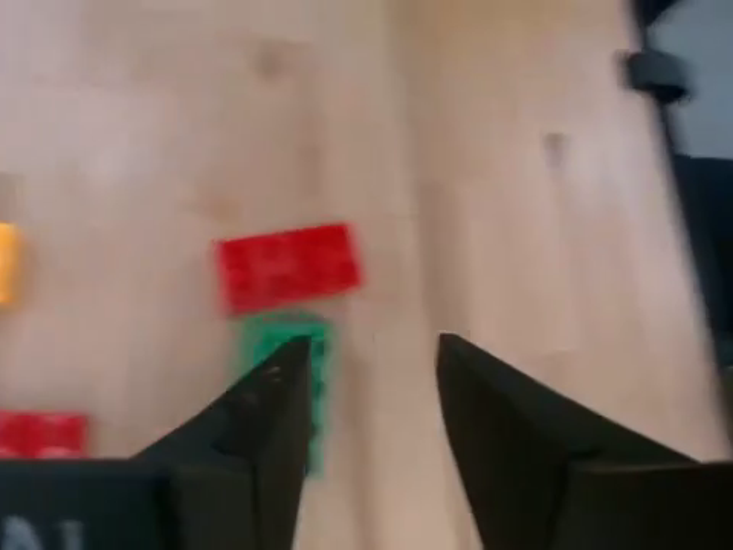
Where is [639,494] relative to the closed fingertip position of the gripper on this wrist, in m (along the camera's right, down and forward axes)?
(0.024, 0.000, -0.062)

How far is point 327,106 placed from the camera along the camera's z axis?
0.26 metres

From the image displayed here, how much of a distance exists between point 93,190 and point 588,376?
267mm

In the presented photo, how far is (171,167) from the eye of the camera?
225 mm

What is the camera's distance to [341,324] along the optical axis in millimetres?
236

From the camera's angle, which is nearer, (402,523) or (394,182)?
(402,523)

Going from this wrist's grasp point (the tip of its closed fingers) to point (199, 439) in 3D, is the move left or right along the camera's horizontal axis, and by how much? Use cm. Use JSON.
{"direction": "left", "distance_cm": 2.3}

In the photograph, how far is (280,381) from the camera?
8.1 cm

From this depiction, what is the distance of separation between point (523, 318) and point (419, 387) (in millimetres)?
72

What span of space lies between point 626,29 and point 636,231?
0.15 metres

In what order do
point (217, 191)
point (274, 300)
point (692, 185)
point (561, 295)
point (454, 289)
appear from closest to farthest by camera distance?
point (274, 300), point (217, 191), point (454, 289), point (561, 295), point (692, 185)

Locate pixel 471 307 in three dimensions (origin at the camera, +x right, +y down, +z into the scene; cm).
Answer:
(5.4, 1.7, 26.3)

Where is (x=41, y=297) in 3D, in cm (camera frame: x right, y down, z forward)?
(-13.5, 0.9, 19.4)

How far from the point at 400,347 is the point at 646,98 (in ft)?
0.83

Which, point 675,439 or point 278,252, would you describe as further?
point 675,439

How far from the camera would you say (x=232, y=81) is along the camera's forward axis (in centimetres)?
24.5

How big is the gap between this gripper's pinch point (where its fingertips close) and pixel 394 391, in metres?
0.13

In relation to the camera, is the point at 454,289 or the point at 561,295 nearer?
the point at 454,289

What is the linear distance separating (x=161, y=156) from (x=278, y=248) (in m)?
0.07

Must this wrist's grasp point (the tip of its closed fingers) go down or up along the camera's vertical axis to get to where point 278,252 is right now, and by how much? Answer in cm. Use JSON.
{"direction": "up", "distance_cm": 3.0}

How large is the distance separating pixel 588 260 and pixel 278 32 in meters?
0.21

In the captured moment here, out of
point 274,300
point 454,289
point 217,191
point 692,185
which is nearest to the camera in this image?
point 274,300

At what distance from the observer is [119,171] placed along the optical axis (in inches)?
8.49

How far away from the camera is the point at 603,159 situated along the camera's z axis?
1.049ft

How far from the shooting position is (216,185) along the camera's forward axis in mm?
230

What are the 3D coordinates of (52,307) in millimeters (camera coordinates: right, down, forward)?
(-130, 14, 194)

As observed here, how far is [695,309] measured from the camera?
0.32 m
